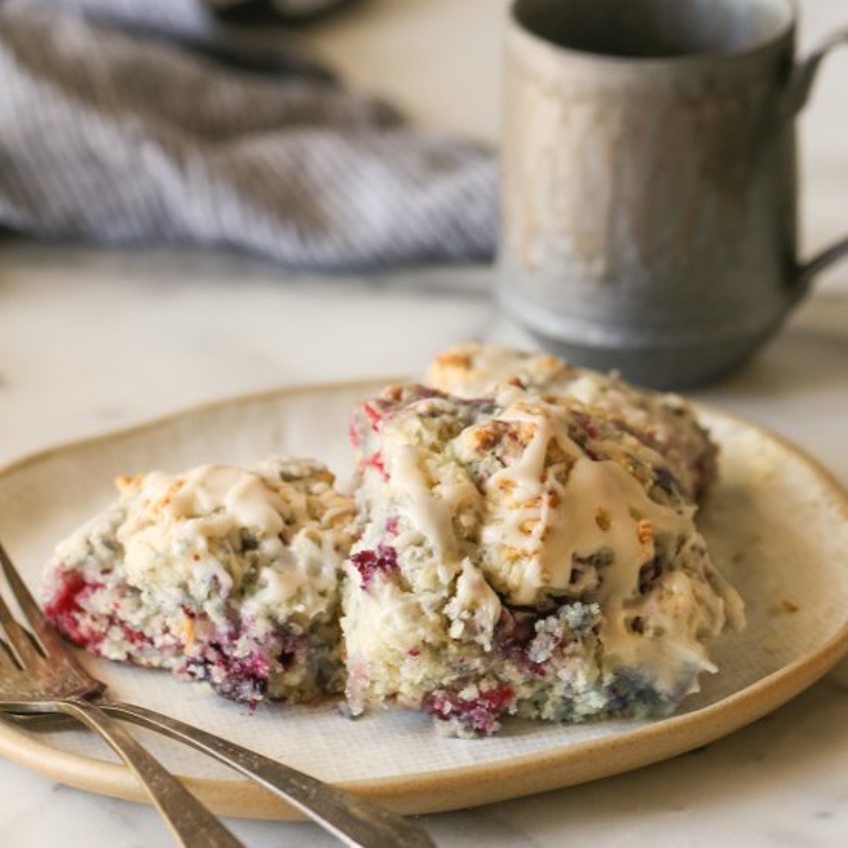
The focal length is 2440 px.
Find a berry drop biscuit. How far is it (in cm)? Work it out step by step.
Position in the image: (521, 565)
Edges: (358, 497), (713, 636)
Apparent size = √((713 - 358)² + (636 - 497)²) = 381 px
Actual size ≈ 8.0 cm
Depth = focal length · actual size / apparent size = 2440 · 8.0 / 381 = 51.2 cm
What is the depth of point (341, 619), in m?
0.518
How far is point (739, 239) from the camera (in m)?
0.660
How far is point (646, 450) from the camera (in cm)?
54.7
